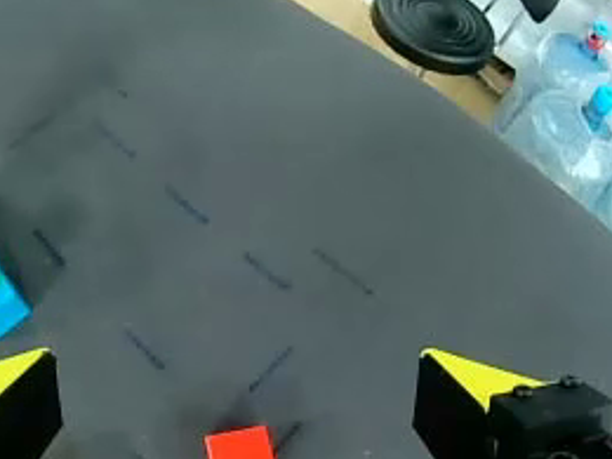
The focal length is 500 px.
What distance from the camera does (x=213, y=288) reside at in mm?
288

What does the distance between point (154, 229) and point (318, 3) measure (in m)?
1.51

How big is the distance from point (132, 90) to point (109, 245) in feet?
0.42

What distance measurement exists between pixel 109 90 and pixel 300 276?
0.20 m

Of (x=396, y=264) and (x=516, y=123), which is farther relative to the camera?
(x=516, y=123)

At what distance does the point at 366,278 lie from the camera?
1.009 feet

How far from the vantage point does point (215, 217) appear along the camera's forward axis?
309 mm

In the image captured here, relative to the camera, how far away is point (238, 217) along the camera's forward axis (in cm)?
31.2

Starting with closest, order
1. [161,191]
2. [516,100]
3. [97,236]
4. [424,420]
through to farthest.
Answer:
[424,420], [97,236], [161,191], [516,100]

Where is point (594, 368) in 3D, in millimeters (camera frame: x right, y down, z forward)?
(207, 102, 303)

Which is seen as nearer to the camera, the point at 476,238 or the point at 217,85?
the point at 476,238

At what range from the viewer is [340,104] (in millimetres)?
370

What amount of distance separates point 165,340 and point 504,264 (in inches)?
8.99

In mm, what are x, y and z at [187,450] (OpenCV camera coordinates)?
(-60, 120, 242)

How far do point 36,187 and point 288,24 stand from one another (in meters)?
0.25

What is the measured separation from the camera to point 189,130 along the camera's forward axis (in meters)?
0.34

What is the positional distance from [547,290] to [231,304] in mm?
219

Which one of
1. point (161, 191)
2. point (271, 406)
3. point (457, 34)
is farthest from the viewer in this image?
point (457, 34)

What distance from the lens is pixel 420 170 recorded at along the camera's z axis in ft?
1.16

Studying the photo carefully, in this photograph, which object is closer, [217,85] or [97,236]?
[97,236]

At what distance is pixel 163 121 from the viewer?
0.34 m

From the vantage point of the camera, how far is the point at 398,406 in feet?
0.90

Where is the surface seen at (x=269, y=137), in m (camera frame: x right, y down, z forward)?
(-0.025, -0.064, 0.345)
